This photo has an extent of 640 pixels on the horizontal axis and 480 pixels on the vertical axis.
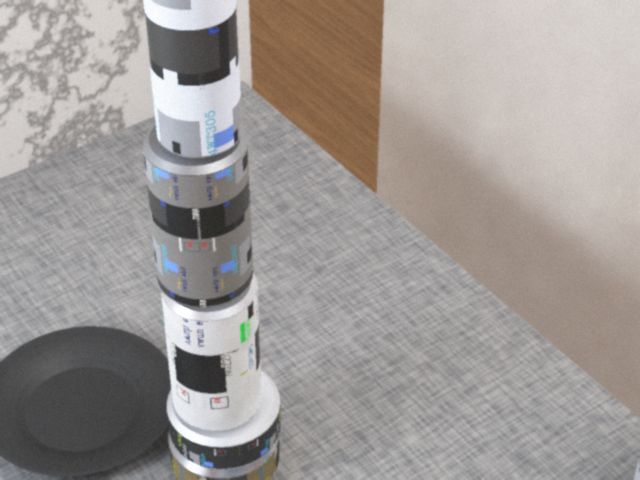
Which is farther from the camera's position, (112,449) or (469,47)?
(469,47)

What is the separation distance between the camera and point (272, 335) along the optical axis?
114.3 cm

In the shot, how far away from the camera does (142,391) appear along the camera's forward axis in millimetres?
1086

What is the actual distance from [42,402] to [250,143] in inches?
15.06

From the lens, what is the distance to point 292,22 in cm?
299.8

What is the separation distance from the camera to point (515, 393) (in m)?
1.094

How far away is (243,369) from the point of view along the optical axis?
3.075 ft

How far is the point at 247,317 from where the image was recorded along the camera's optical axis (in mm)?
909

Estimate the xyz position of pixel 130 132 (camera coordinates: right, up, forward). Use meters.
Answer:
(-0.194, 0.110, 1.357)

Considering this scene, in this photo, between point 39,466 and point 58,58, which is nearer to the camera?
point 39,466

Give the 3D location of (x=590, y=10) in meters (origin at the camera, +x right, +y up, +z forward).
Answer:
(0.253, 0.214, 1.241)

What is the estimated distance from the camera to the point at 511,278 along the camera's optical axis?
5.020ft

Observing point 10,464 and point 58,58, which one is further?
point 58,58

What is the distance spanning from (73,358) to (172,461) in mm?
150

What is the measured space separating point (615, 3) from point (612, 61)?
0.194 ft

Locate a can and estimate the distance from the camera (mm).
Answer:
(200, 223), 840 mm

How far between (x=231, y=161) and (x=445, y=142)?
0.739 metres

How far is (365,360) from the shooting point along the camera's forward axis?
3.680 feet
